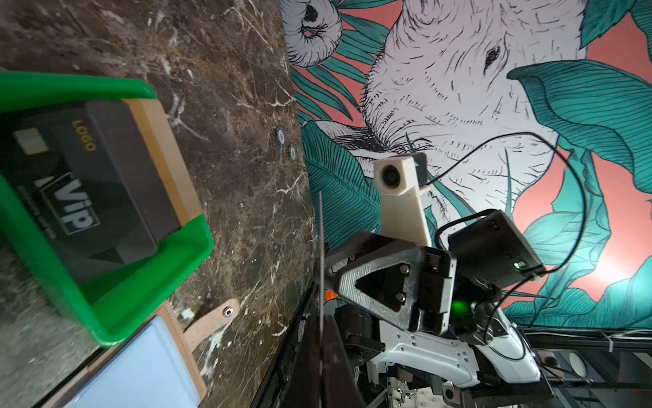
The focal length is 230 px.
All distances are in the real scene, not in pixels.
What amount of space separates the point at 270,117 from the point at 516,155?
1.944 ft

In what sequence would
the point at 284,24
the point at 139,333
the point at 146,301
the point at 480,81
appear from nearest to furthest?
the point at 146,301 → the point at 139,333 → the point at 480,81 → the point at 284,24

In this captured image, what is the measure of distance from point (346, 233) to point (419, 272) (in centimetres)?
51.8

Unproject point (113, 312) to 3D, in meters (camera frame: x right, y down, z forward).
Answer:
(-0.125, 0.066, 0.139)

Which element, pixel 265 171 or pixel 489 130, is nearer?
pixel 265 171

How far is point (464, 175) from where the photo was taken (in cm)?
60.0

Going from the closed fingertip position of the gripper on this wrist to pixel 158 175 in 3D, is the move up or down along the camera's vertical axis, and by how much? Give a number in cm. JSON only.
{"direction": "up", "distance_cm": 6.4}

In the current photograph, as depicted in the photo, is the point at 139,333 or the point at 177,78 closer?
the point at 139,333

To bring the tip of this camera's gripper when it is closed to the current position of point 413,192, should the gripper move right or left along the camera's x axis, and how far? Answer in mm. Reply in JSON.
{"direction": "right", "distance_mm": 87}

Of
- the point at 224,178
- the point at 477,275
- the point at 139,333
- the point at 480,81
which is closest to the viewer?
the point at 139,333

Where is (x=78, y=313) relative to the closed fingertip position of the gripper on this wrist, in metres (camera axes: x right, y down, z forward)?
(-0.116, 0.002, 0.017)

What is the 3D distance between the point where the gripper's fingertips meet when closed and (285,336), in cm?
35.6

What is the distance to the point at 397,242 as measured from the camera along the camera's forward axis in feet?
0.649

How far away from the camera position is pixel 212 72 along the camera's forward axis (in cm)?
28.8

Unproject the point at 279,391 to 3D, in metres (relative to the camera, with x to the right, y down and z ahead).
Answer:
(-0.063, 0.285, 0.359)

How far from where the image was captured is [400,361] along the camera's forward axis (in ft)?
1.281

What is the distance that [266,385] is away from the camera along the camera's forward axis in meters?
0.332

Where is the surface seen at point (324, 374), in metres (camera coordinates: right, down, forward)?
(0.001, 0.048, 0.066)

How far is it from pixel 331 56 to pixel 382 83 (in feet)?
0.512

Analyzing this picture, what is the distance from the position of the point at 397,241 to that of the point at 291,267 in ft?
0.970

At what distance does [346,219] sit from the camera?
0.703 metres

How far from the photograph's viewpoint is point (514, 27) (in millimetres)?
515

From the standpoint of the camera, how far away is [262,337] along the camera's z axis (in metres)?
0.333

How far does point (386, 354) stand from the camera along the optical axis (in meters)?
0.379

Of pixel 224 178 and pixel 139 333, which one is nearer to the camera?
pixel 139 333

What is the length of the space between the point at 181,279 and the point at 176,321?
6.0 centimetres

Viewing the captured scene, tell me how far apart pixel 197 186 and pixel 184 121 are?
6.4cm
